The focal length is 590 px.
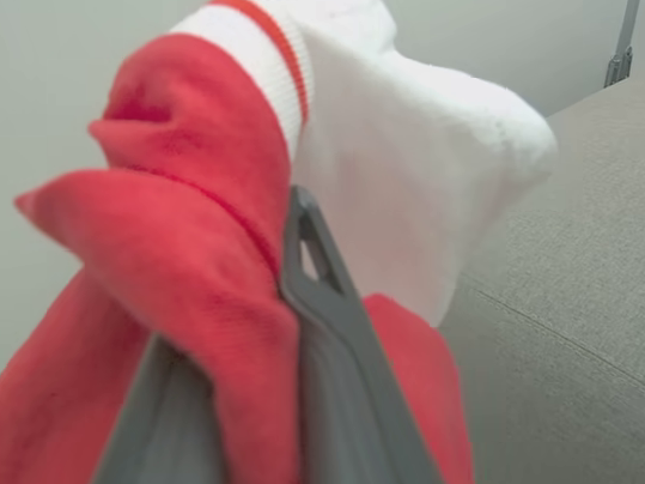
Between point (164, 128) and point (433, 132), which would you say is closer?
point (164, 128)

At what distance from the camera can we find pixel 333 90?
0.105 meters

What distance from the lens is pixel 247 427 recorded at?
0.218 ft

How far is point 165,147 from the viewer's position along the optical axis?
7.5 centimetres

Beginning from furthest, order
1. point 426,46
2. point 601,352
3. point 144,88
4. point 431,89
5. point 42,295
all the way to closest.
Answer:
point 426,46 → point 42,295 → point 601,352 → point 431,89 → point 144,88

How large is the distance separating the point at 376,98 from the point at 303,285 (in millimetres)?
45

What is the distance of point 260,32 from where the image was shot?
8.4cm

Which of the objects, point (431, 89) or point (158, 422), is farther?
point (431, 89)

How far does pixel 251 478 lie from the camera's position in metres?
0.067

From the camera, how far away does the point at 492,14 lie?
1052 millimetres

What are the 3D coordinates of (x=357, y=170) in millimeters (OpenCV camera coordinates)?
(7, -14, 116)

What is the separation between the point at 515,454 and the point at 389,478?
0.493 meters

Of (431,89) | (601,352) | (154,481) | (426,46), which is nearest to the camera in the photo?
(154,481)

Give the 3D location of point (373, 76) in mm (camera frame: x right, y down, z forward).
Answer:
(10, -31, 106)

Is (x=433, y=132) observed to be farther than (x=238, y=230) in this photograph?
Yes

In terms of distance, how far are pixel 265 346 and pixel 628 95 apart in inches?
34.94

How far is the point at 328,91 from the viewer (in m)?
0.105

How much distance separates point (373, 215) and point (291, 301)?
5.0 centimetres

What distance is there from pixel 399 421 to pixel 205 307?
0.024 m

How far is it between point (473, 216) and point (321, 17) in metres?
0.053

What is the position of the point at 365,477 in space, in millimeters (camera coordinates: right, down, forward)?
(4, 23, 61)

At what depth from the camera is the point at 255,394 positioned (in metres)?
0.067

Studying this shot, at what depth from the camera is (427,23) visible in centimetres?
94.4
